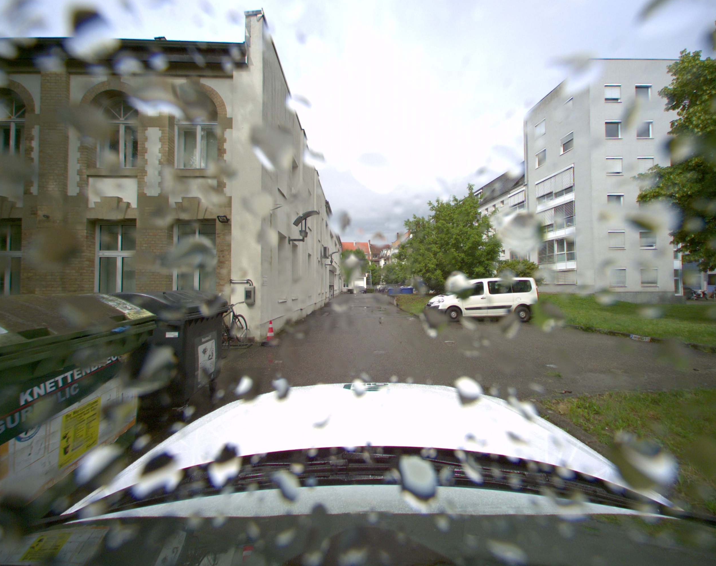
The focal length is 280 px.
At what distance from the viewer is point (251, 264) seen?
731cm

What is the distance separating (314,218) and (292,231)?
5978 mm

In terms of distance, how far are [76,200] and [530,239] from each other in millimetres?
34213

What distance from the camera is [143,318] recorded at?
2.10 m

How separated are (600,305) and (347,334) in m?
17.8

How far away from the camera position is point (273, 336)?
274 inches

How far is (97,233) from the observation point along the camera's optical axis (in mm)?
7665

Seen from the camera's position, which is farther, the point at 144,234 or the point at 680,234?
the point at 680,234

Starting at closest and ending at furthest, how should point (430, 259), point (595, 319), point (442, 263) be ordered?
point (595, 319), point (430, 259), point (442, 263)

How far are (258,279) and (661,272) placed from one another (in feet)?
103

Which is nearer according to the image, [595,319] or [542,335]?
[542,335]

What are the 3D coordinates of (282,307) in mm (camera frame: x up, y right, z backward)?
(-808, -2595, -9461)

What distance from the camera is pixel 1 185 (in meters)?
7.48

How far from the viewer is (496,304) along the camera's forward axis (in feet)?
38.8

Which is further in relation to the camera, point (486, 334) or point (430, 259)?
point (430, 259)

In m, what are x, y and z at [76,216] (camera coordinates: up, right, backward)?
(1.76, -7.50, -7.41)

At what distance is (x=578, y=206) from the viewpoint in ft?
78.2

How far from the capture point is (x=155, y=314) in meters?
2.28

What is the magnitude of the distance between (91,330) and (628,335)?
36.7ft

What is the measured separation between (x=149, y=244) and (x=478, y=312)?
11.6m

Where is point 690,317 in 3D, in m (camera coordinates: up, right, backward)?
(-1.48, 14.55, -11.87)

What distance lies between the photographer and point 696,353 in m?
5.61

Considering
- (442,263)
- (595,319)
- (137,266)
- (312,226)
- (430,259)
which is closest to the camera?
(137,266)
